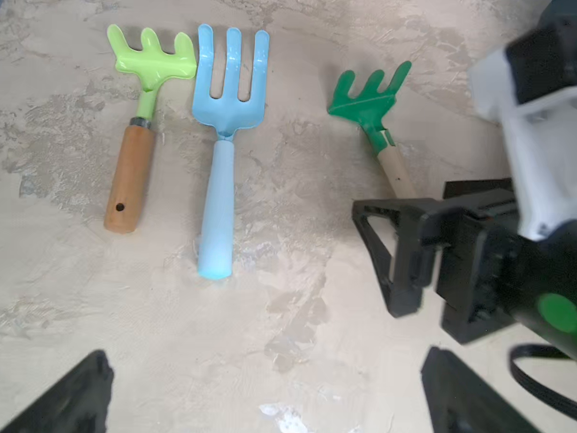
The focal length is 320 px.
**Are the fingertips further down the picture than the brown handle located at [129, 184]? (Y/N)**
Y.

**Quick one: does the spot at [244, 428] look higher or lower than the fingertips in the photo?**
Lower.

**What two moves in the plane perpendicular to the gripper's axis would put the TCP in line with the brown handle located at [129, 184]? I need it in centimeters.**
11.1 centimeters to the left / 2.3 centimeters down.

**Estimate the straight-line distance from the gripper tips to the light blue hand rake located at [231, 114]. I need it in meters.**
Roughly 0.222 meters.

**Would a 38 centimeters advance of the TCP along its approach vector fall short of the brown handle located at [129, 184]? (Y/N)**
N.

